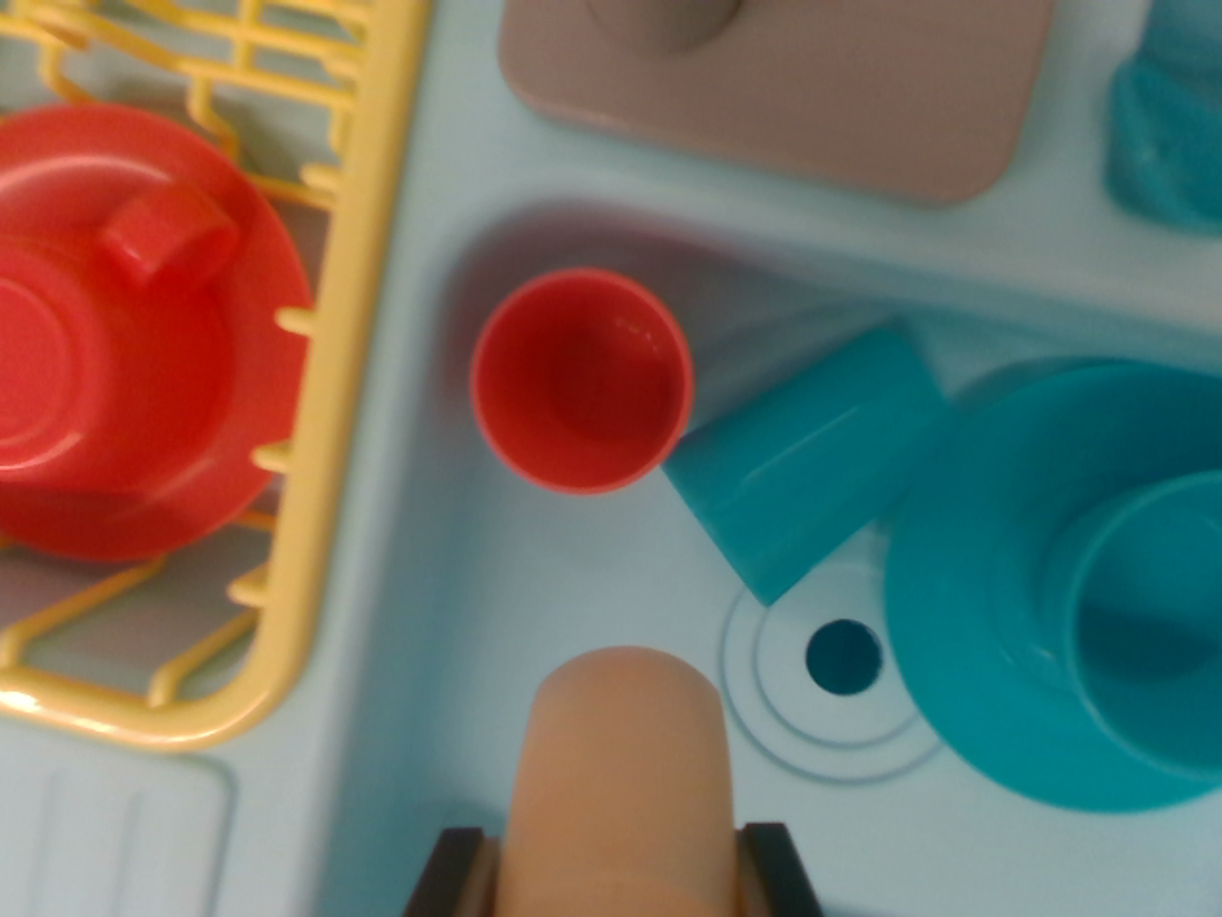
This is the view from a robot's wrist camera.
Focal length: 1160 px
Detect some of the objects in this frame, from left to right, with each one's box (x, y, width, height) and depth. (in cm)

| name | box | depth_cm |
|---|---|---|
| yellow dish rack | [0, 0, 432, 751] | 20.1 |
| toy sink | [0, 0, 1222, 917] | 25.2 |
| red cup | [0, 183, 241, 310] | 22.5 |
| red plate | [0, 105, 311, 455] | 23.3 |
| red cup | [472, 269, 223, 226] | 26.8 |
| teal cup | [664, 329, 291, 277] | 24.2 |
| teal plate | [886, 363, 336, 449] | 25.9 |
| teal cup | [1041, 472, 181, 309] | 26.2 |
| teal plastic faucet | [1107, 0, 115, 235] | 19.3 |

